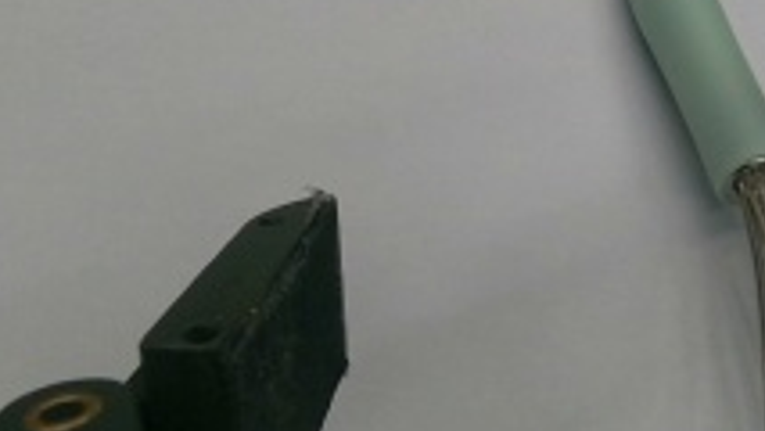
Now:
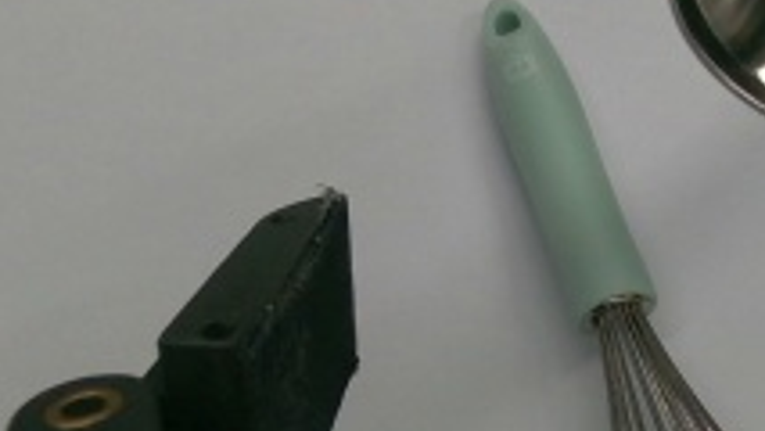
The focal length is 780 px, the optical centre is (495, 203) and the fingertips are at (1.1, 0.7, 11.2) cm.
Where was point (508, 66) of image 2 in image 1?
out of view
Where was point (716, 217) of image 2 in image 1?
out of view
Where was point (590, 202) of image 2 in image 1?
[731, 77]
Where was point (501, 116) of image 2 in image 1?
[636, 11]
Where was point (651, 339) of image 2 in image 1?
out of view
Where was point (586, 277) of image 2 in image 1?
[727, 141]
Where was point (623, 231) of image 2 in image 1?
[763, 105]
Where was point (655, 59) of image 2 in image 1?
out of view
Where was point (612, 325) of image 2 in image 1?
[754, 186]
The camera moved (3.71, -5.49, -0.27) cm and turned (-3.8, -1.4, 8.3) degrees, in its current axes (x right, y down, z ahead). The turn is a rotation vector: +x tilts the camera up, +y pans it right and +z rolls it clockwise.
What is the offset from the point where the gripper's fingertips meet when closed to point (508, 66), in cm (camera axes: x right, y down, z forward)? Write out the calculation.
In image 1: out of view, so can't triangulate
Depth ≈ 23.6 cm
Right of the camera = (x - centre x) · depth / focal length = (508 - 495) · 23.6 / 780 = 0.4 cm
Down from the camera = (y - centre y) · depth / focal length = (66 - 203) · 23.6 / 780 = -4.1 cm
Offset = (right, down, depth) - fingertips = (0.4, -4.1, 23.6) - (1.1, 0.7, 11.2) = (-0.7, -4.8, 12.4) cm
Between the fingers? no
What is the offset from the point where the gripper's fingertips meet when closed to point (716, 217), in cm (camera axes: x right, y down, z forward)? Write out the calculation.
In image 1: out of view, so can't triangulate
Depth ≈ 23.3 cm
Right of the camera = (x - centre x) · depth / focal length = (716 - 495) · 23.3 / 780 = 6.6 cm
Down from the camera = (y - centre y) · depth / focal length = (217 - 203) · 23.3 / 780 = 0.4 cm
Offset = (right, down, depth) - fingertips = (6.6, 0.4, 23.3) - (1.1, 0.7, 11.2) = (5.5, -0.3, 12.1) cm
Between the fingers? no
